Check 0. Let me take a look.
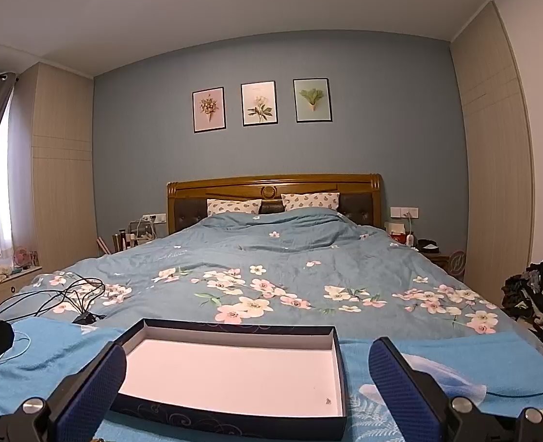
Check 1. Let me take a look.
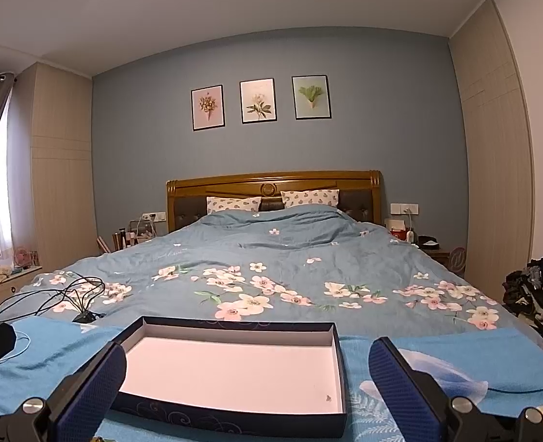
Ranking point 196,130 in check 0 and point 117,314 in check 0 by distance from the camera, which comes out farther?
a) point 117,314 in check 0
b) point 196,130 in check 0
b) point 196,130 in check 0
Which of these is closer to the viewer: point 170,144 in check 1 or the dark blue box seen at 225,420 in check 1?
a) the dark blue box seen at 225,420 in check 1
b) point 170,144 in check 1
a) the dark blue box seen at 225,420 in check 1
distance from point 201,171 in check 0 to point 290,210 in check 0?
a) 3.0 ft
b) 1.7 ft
a) 3.0 ft
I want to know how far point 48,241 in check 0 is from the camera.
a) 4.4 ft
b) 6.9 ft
b) 6.9 ft
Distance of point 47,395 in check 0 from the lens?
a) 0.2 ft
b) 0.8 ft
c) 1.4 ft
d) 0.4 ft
b) 0.8 ft
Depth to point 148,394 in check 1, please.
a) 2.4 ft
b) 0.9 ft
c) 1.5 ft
b) 0.9 ft
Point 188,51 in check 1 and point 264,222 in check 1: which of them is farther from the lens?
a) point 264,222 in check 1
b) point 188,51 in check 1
b) point 188,51 in check 1
